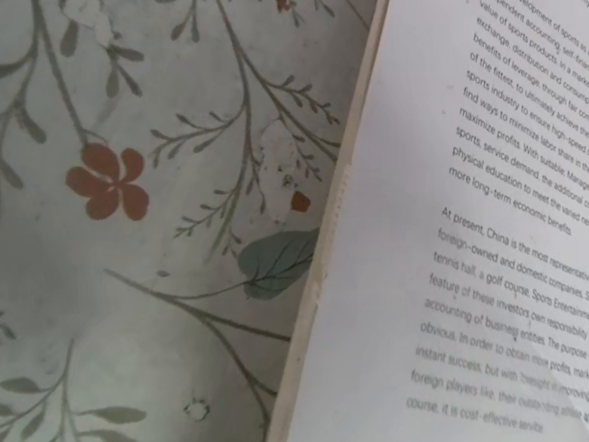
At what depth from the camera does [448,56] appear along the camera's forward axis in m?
0.16

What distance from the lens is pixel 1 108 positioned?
0.428ft

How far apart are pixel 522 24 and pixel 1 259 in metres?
0.17

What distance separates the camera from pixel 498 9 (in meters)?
0.17

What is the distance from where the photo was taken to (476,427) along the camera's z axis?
0.16 metres

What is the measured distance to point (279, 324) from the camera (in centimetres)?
15.5

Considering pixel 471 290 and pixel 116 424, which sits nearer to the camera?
pixel 116 424

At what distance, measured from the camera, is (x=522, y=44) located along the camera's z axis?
177mm

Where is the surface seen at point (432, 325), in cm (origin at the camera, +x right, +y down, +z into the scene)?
(4.4, 3.1, 15.6)

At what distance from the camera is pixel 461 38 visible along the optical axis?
0.545 ft

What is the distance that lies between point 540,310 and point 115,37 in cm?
15.4

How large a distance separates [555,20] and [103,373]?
19.1 centimetres

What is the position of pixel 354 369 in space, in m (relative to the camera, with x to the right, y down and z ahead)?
(0.018, 0.040, 0.147)

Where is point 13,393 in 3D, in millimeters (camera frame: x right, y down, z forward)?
(-61, 36, 134)

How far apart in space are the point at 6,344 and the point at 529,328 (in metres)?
0.15

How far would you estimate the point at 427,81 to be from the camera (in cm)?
16.0

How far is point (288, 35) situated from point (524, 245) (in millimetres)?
105

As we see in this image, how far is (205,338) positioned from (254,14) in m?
0.09

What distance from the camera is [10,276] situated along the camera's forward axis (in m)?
0.13

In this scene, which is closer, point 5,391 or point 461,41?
point 5,391

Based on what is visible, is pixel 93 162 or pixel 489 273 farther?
pixel 489 273
